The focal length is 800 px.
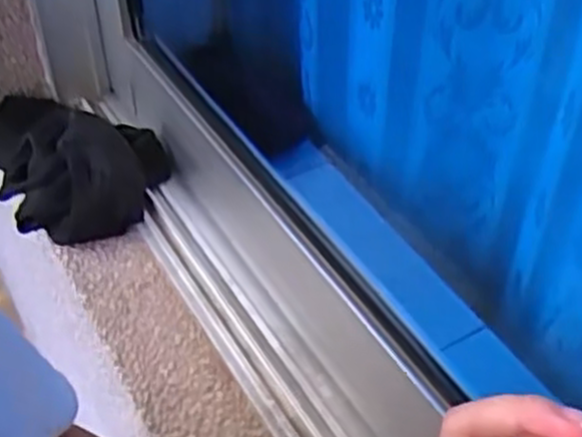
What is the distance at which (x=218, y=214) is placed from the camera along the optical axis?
23.65 inches

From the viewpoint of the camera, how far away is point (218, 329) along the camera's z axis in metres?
0.532

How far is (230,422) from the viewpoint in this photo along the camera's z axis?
49.2 centimetres

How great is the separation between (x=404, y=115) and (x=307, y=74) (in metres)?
0.087

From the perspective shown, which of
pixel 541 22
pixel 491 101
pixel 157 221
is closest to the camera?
pixel 541 22

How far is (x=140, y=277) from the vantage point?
571 mm

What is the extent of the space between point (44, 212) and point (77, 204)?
0.081 ft

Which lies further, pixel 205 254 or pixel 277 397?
pixel 205 254

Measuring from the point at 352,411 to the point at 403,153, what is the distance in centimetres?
21.2

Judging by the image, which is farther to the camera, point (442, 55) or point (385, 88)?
point (385, 88)

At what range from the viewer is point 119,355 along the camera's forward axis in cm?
53.3

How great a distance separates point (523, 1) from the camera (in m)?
0.483

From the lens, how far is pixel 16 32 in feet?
2.090

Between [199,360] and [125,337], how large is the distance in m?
0.058

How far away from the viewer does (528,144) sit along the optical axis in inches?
21.51

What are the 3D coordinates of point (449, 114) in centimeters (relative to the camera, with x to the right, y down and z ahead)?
(11.0, -7.2, 55.8)

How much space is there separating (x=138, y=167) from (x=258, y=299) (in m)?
0.140

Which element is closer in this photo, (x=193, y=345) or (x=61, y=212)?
(x=193, y=345)

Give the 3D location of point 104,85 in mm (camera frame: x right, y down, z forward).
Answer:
(-159, -113, 683)

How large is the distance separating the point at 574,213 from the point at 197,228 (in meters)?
0.266

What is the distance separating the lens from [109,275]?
57.7 centimetres

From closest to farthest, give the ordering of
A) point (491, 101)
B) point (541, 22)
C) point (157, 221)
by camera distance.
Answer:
1. point (541, 22)
2. point (491, 101)
3. point (157, 221)

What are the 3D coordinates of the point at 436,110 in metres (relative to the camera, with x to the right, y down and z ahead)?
(0.101, -0.075, 0.559)
